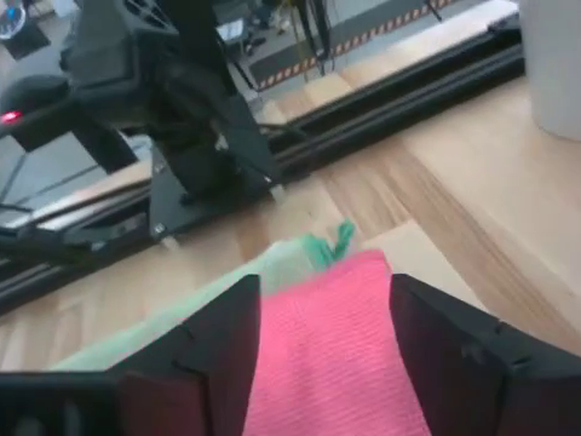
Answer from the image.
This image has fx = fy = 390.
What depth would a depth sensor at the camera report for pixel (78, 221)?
0.410 metres
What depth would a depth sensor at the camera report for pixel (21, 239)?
0.333 metres
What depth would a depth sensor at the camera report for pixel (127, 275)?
0.351 metres
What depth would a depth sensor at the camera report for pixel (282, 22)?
3.037 metres
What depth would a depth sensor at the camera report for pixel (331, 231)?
0.307 metres
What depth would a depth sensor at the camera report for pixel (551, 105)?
0.288 metres
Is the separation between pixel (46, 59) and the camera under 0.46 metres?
no
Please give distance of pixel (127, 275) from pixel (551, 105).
0.369 metres
